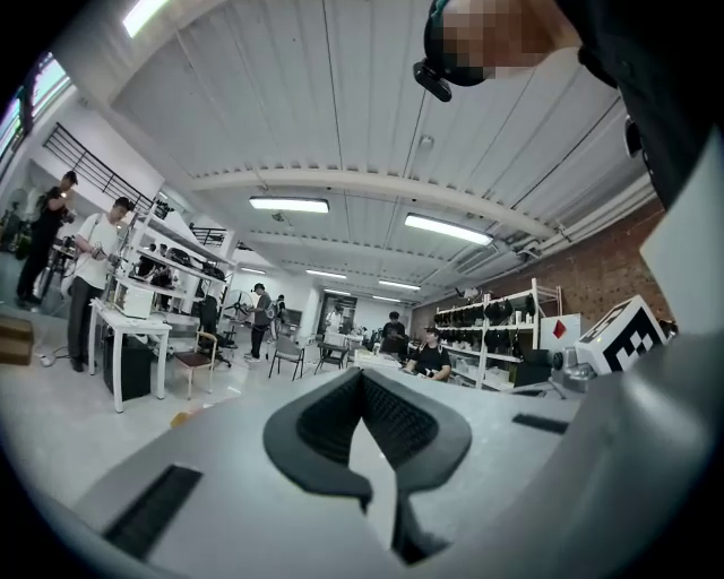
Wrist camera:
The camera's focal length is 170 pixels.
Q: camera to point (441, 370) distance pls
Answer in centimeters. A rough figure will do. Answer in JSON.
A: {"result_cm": 222}
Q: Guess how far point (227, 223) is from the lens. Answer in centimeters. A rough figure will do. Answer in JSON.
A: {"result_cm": 302}
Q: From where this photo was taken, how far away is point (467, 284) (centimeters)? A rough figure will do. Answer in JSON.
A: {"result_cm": 426}
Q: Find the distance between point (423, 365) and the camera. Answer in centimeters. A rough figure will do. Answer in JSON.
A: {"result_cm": 236}
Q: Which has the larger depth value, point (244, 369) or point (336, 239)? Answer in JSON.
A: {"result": "point (336, 239)"}
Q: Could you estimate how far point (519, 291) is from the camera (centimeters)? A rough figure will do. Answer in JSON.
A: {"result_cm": 250}
